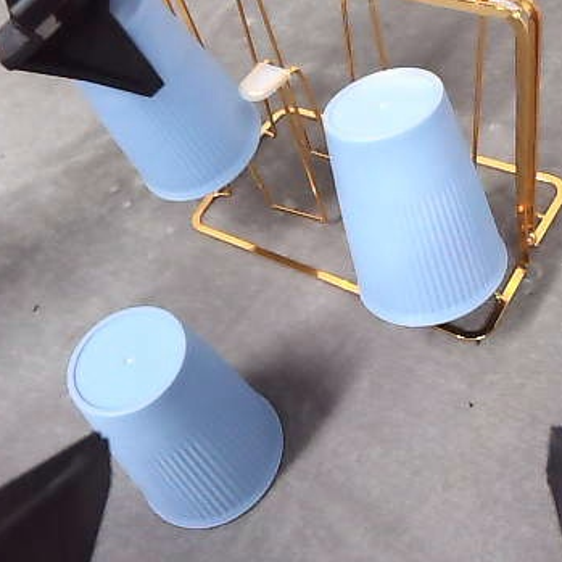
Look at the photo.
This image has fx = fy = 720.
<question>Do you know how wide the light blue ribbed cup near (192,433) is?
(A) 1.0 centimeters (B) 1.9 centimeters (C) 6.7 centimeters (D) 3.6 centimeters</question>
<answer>C</answer>
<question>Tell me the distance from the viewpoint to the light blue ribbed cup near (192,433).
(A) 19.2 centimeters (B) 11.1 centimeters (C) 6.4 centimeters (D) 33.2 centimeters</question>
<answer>D</answer>
